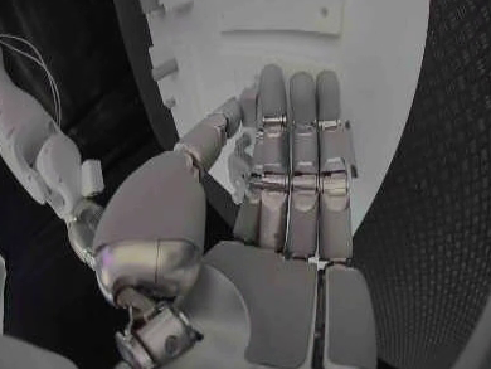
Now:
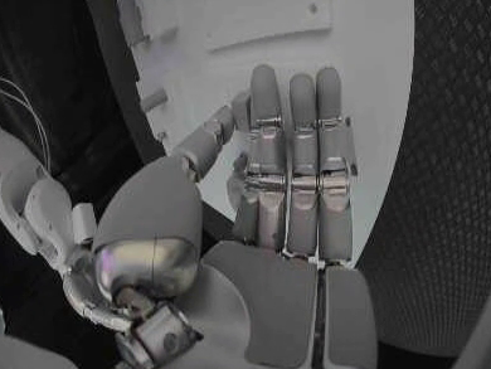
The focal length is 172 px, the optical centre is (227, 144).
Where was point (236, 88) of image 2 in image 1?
[245, 75]
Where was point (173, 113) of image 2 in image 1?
[183, 84]
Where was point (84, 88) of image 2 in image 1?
[97, 46]
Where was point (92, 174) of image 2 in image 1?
[100, 131]
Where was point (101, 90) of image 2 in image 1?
[114, 49]
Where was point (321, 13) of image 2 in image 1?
[332, 18]
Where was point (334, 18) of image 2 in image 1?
[345, 24]
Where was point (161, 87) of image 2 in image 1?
[173, 57]
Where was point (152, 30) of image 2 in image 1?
[168, 1]
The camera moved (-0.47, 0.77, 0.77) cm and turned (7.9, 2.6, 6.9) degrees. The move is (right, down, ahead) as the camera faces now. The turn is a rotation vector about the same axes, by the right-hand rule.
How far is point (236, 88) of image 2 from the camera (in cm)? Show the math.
Same point in image 1: (245, 75)
Lens distortion: too large to triangulate
Depth by eye: about 15.3 cm
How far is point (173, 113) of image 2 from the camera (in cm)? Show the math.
Same point in image 1: (183, 84)
Lens distortion: too large to triangulate
Depth by eye: about 24.2 cm
